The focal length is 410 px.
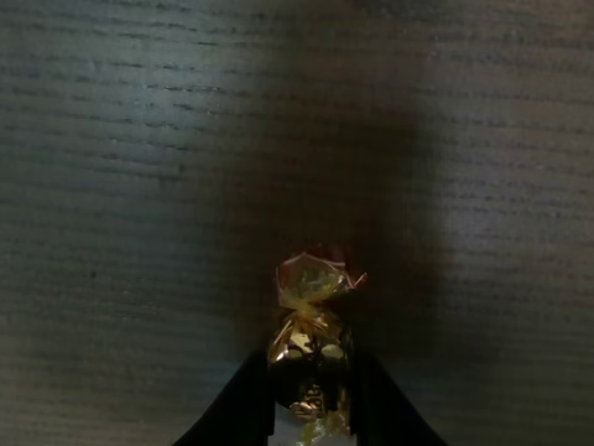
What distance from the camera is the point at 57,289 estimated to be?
9.9 cm

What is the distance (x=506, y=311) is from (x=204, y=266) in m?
0.073

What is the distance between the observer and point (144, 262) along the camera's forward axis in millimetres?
96

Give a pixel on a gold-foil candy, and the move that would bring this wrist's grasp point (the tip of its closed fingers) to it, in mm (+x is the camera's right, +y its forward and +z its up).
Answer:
(312, 337), offset (-3, -14, 7)

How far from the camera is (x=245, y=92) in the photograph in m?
0.084

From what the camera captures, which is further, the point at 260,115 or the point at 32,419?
the point at 32,419

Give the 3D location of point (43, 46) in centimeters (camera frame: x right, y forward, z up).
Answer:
(-5.0, 8.3, 3.5)

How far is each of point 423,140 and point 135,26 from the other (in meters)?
0.062

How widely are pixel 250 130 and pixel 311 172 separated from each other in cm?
1.6

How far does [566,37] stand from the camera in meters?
0.078

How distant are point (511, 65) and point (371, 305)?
0.197ft

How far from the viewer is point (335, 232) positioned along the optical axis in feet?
0.300

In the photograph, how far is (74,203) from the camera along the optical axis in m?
0.093

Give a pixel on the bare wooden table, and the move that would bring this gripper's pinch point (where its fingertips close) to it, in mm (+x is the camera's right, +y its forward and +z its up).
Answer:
[73,148], offset (-54, -10, 47)

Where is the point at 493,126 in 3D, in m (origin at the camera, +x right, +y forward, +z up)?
(0.042, 0.083, 0.020)

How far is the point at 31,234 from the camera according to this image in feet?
0.312

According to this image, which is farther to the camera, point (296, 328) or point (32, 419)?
point (32, 419)

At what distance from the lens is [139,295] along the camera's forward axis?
3.88 inches
